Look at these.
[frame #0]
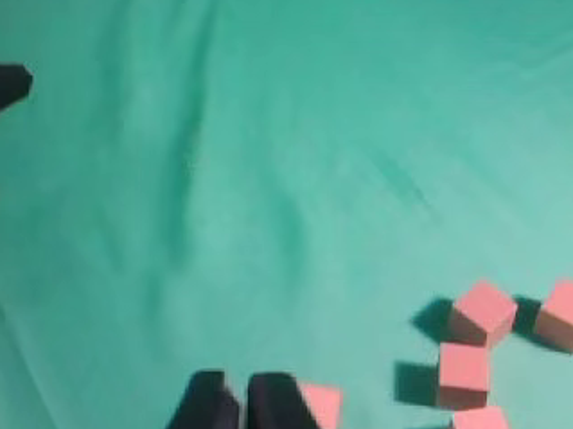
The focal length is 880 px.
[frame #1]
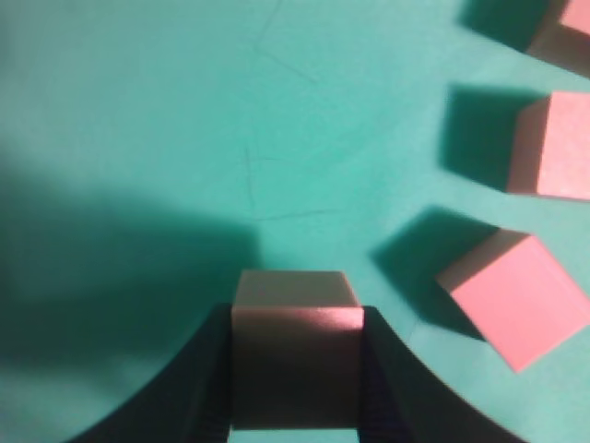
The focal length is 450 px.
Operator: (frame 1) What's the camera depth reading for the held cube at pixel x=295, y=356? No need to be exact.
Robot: 0.10 m
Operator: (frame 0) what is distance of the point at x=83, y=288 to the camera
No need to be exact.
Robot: 0.63 m
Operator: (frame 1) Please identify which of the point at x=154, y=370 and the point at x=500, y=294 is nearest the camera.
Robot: The point at x=500, y=294
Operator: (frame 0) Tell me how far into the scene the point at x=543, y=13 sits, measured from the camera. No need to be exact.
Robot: 0.84 m
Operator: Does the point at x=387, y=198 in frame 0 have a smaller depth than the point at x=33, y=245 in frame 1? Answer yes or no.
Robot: No
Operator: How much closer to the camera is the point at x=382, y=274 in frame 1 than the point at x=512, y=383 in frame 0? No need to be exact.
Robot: 0.41 m
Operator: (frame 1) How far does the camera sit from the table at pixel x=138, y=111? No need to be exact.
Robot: 0.18 m
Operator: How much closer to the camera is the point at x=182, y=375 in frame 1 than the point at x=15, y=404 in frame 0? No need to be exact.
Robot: 0.49 m
